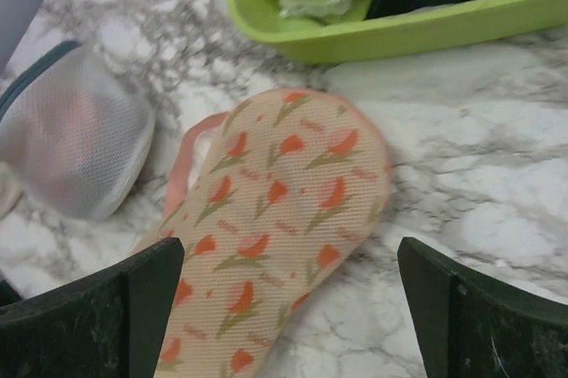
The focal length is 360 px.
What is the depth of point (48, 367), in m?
0.07
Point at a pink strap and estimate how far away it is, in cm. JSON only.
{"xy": [175, 190], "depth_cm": 40.1}
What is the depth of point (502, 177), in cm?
29.8
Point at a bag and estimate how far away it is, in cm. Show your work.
Position in the image: (70, 124)
Endpoints: (32, 194), (109, 72)
Apparent size = sqrt((109 - 32)^2 + (194 - 72)^2) = 144 px
Physical size ≈ 15.0 cm
Distance from the camera = focal length * physical size / apparent size = 360 * 15.0 / 144 = 37.5 cm
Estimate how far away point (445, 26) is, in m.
0.28
